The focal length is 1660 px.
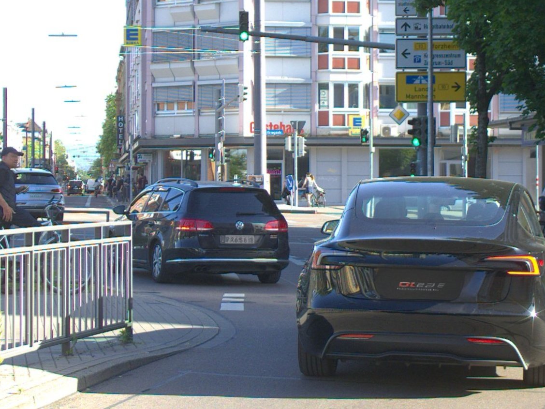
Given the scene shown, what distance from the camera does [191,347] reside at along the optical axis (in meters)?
13.7

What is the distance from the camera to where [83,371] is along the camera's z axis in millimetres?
11537

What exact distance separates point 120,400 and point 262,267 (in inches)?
437

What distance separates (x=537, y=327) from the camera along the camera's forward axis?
35.3ft

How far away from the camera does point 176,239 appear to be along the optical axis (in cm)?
2200

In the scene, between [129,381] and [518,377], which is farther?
[129,381]

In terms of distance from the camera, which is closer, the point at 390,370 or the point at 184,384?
the point at 390,370

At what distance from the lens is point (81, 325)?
12.3 meters

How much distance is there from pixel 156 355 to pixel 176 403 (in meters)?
2.26

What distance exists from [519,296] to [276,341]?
4400 millimetres

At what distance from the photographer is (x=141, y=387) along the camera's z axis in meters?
11.4

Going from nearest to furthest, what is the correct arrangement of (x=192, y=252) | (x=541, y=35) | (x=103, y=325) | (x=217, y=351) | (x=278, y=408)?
1. (x=278, y=408)
2. (x=103, y=325)
3. (x=217, y=351)
4. (x=192, y=252)
5. (x=541, y=35)

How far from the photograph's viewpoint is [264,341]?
14.7m

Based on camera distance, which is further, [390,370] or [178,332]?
[178,332]

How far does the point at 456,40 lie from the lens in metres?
45.7

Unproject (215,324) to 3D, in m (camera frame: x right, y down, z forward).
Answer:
(-0.55, 1.16, 16.12)

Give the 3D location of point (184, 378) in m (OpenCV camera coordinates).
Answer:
(-0.63, 1.25, 11.96)

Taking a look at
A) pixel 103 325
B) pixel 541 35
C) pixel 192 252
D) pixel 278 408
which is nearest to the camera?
pixel 278 408

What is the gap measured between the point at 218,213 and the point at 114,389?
10.7 meters

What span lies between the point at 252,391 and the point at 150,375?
902 mm

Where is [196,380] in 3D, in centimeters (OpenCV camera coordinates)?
(-55, 126, 1191)

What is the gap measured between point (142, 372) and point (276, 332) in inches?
141

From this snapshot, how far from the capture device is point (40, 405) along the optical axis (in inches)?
395
